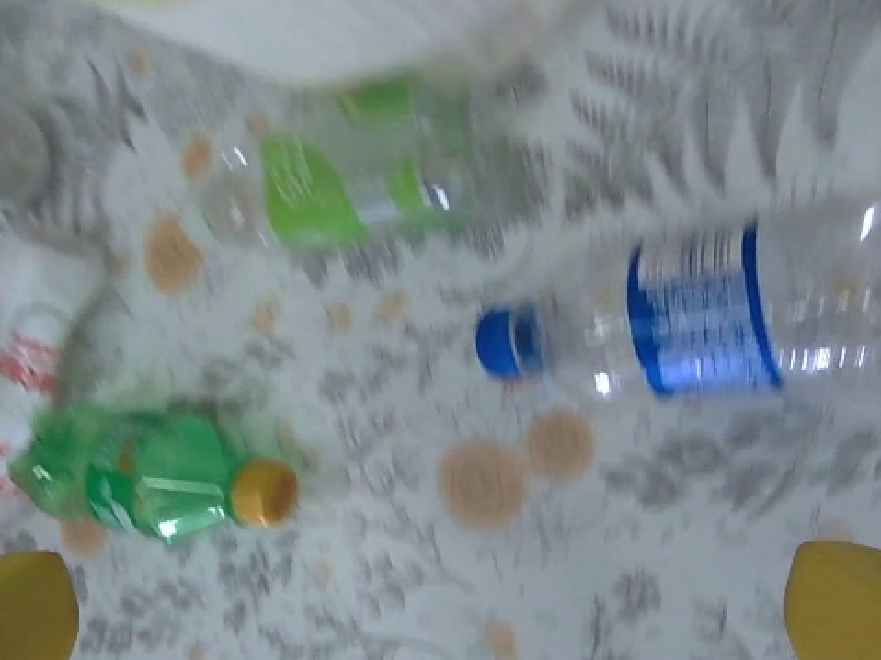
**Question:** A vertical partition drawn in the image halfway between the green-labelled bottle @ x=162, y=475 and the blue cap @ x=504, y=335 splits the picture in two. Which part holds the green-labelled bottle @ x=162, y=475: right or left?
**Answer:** Left

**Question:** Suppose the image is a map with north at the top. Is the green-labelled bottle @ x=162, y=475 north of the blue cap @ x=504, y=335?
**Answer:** No

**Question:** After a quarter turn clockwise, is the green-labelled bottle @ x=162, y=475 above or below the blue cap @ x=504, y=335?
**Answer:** Above

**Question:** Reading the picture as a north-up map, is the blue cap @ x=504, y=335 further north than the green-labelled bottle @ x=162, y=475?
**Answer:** Yes

